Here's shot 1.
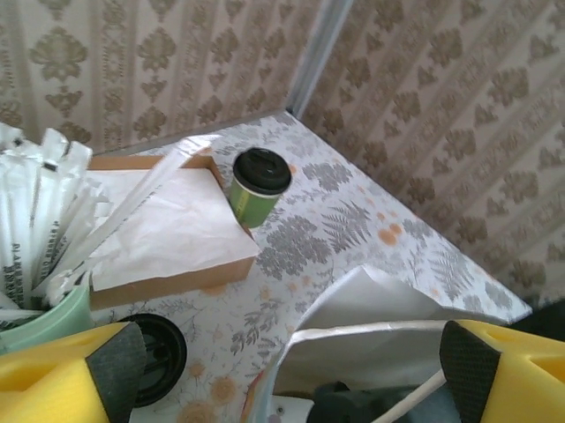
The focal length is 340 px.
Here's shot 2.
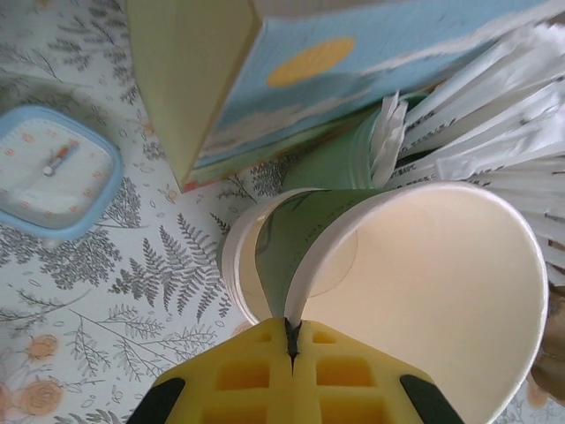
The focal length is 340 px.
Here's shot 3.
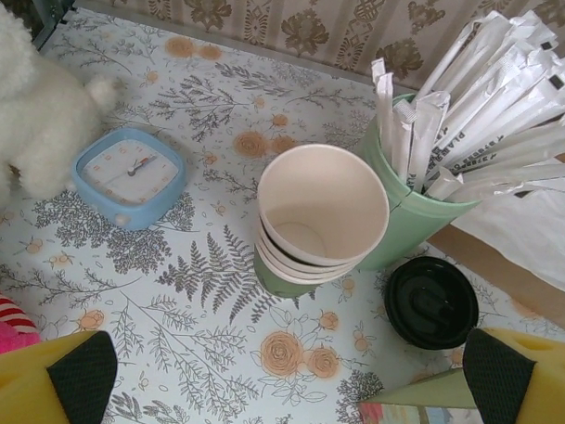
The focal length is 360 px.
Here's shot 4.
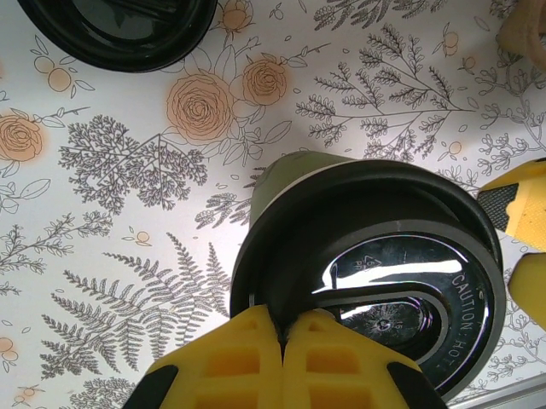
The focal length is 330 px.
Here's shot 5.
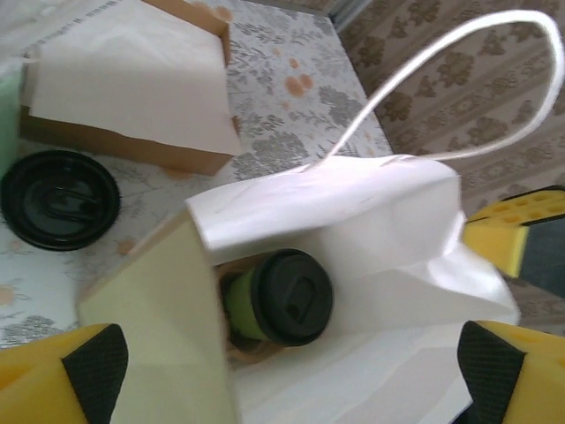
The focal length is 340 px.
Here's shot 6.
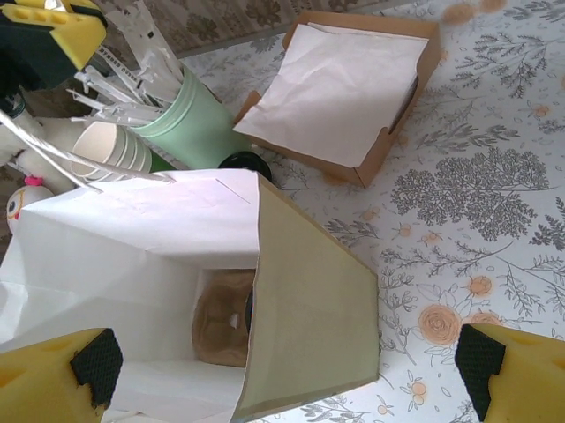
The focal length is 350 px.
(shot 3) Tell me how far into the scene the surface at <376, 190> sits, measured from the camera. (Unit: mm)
253mm.

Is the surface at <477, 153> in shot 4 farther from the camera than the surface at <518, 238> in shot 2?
Yes.

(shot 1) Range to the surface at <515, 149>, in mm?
658mm.

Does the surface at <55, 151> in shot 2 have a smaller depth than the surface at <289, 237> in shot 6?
No.

